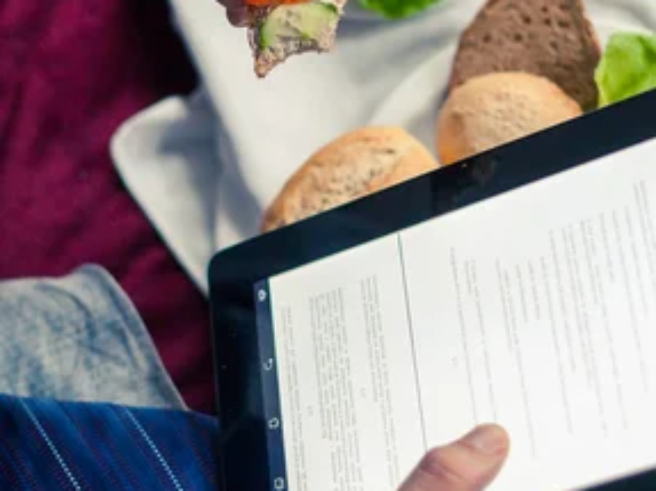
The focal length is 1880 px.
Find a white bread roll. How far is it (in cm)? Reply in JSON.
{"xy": [348, 172], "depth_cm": 90.0}
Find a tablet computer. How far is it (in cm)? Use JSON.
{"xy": [526, 339], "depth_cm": 76.5}
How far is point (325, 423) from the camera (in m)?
0.792
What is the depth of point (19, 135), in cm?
101.3
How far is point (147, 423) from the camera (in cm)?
82.0
